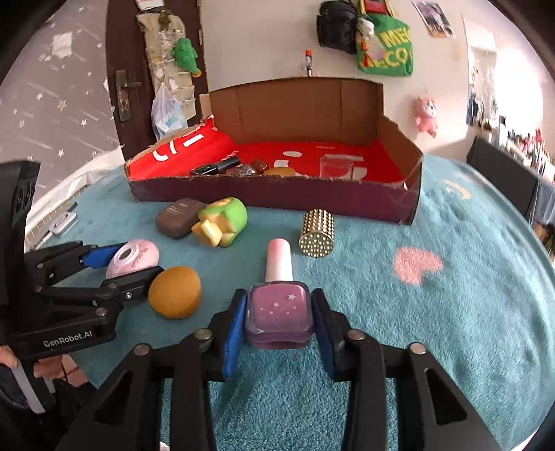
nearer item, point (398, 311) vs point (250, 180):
Point (398, 311)
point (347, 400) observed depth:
77mm
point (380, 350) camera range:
63mm
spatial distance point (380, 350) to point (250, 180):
165mm
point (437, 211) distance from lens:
192mm
